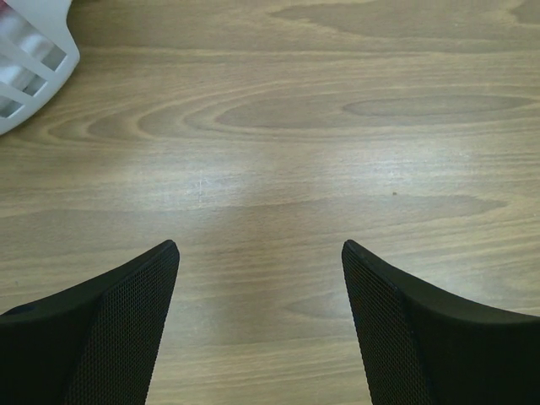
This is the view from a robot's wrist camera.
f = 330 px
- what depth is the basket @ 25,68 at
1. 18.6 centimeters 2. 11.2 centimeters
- 1
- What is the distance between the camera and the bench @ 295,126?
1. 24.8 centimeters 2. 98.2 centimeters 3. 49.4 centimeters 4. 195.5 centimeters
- 1
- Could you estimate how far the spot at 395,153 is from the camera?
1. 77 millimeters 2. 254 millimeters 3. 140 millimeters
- 2
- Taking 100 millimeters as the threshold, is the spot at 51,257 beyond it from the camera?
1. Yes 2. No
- 1
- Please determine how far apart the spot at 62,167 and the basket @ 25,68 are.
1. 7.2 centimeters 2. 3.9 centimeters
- 1
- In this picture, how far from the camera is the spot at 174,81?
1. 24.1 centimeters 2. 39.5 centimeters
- 1
